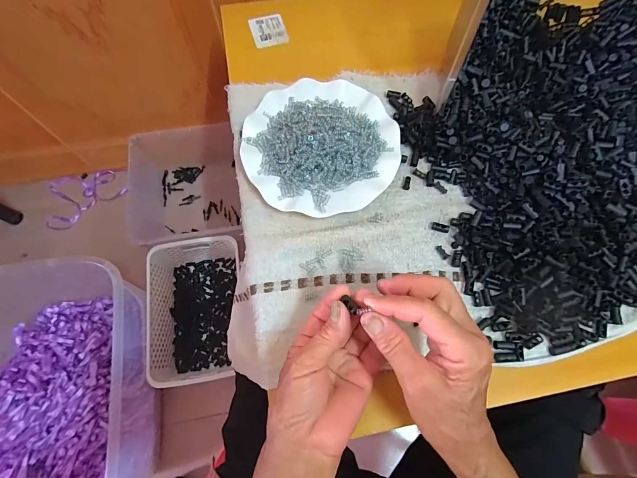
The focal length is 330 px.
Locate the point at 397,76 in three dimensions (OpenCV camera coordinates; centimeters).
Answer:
(10.8, -22.2, 45.1)

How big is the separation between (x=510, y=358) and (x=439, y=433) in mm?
149

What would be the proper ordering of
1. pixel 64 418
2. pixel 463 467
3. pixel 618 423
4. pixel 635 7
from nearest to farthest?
pixel 463 467 < pixel 635 7 < pixel 64 418 < pixel 618 423

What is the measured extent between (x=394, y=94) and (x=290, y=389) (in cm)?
37.6

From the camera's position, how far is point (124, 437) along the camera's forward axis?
0.657 metres

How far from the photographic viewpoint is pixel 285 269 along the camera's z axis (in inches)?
14.12

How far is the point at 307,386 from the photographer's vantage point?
0.253 meters

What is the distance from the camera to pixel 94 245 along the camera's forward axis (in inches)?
35.76

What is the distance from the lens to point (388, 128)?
0.400 m

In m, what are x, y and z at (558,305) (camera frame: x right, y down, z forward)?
(0.243, 0.067, 0.333)

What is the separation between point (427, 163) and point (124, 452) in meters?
0.772

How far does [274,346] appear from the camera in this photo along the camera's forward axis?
33.4 centimetres

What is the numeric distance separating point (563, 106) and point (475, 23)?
186 mm

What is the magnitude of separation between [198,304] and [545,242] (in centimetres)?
73.6

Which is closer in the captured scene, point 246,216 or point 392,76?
point 246,216

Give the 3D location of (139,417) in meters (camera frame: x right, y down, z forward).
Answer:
(-0.369, 0.367, 0.678)

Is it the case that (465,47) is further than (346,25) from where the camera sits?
No

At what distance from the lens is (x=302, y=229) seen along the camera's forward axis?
37.7 cm

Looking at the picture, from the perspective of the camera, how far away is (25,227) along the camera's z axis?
90.1 cm

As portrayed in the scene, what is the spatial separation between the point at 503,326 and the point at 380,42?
0.419 m

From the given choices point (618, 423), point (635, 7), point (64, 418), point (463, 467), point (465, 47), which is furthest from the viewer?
point (618, 423)

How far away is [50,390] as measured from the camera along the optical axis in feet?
2.130

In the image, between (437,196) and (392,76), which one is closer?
(437,196)
